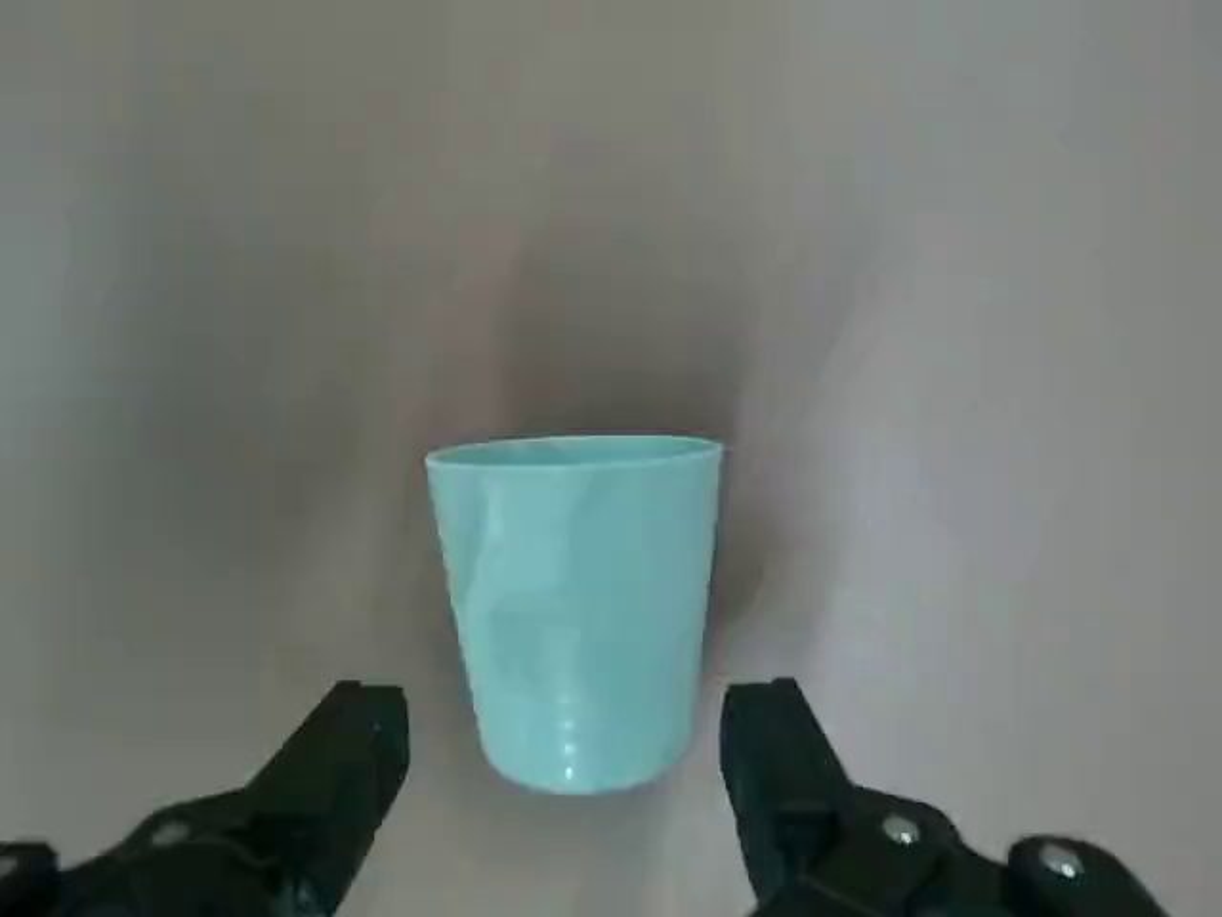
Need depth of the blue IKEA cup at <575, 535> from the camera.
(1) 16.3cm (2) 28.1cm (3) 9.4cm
1
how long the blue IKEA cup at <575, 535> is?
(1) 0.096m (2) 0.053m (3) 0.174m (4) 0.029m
1
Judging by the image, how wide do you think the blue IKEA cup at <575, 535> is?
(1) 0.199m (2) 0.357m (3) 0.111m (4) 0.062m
4
